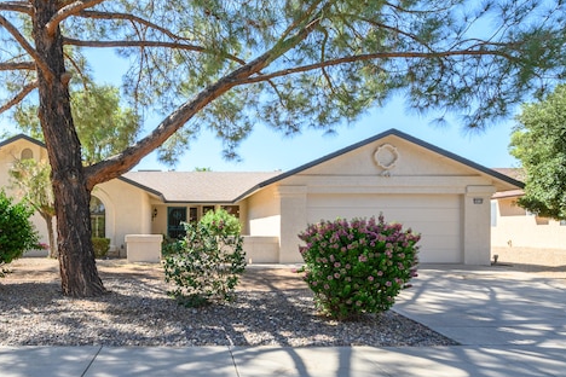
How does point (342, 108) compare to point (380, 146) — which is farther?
point (380, 146)

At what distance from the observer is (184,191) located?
25.8 meters

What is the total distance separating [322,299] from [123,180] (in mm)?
15566

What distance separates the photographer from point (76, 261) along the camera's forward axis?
29.1ft

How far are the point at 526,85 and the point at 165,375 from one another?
723 centimetres

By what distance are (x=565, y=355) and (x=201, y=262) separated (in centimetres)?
531

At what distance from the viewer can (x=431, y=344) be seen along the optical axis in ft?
20.8

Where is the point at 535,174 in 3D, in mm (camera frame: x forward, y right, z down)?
(15108, 7871, -427)

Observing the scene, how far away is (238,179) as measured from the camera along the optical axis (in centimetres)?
2874

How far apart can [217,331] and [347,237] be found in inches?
91.6

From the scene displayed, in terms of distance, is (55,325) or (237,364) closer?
(237,364)

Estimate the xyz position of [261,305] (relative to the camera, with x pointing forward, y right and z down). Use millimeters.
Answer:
(8811, -384, 2130)

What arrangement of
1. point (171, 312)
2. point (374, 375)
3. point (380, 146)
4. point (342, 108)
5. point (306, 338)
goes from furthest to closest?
point (380, 146), point (342, 108), point (171, 312), point (306, 338), point (374, 375)

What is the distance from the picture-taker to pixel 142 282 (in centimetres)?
1145

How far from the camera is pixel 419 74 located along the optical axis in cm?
926

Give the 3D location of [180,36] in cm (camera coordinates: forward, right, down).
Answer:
(1039, -213, -316)

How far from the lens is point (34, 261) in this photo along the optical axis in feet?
55.5

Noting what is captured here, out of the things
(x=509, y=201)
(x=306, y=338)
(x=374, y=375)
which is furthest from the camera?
(x=509, y=201)

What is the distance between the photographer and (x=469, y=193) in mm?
16789

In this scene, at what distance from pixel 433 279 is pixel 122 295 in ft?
26.4

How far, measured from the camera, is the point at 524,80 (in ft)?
26.6

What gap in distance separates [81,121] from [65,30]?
2230mm
